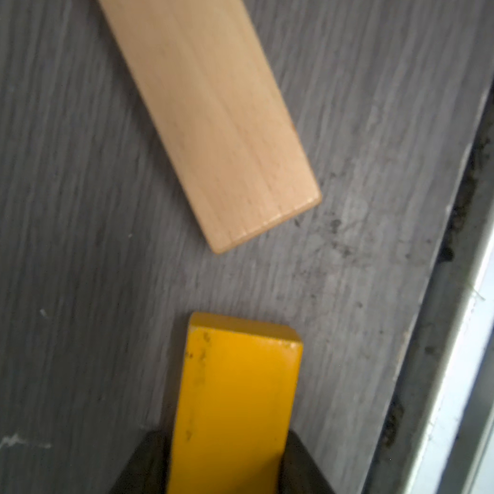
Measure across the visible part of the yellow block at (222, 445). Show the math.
Physical span ≈ 2.8 cm
Opposite edges: (173, 438), (281, 454)
Apparent span = √((281 − 173)² + (454 − 438)²) = 109 px
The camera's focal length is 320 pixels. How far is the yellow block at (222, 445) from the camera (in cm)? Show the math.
Distance = focal length × physical span ÷ apparent span = 320 × 2.8 ÷ 109 = 8.2 cm
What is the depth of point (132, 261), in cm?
9.2
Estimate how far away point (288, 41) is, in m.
0.086
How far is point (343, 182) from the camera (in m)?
0.090
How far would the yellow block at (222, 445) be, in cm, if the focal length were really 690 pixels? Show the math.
Distance = focal length × physical span ÷ apparent span = 690 × 2.8 ÷ 109 = 17.7 cm
